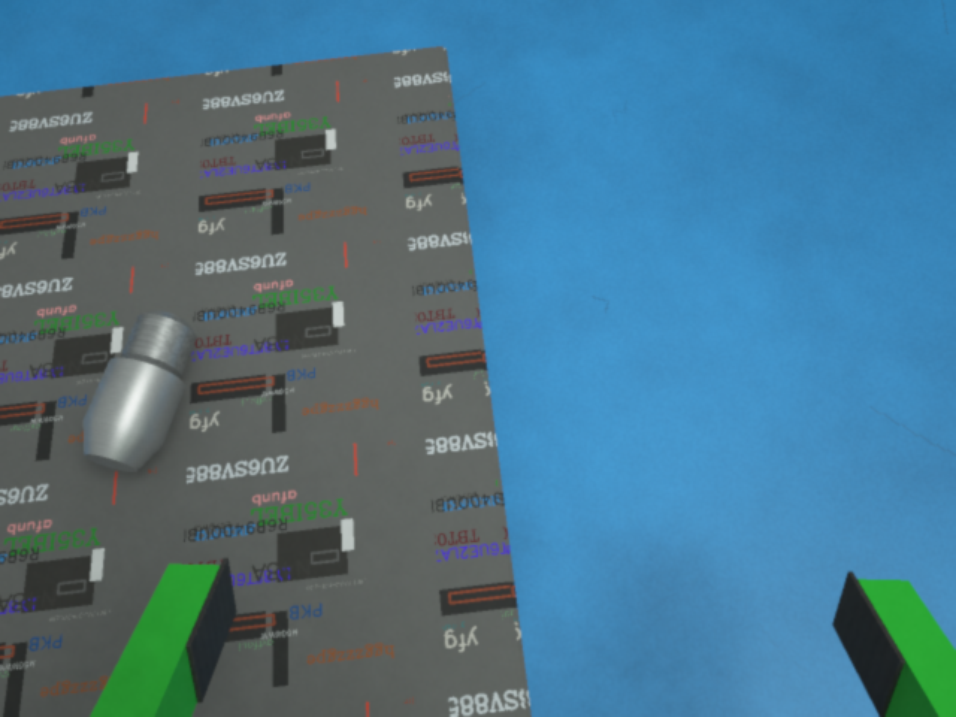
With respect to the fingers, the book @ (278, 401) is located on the left.
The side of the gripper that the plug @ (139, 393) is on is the left.
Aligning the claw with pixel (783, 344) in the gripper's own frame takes 66 mm right and 1 mm up.
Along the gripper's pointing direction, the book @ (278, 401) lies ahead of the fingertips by 68 mm.
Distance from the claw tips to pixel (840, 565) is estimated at 89 mm.
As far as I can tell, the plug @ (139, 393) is 171 mm from the camera.
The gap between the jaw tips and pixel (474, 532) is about 51 mm.
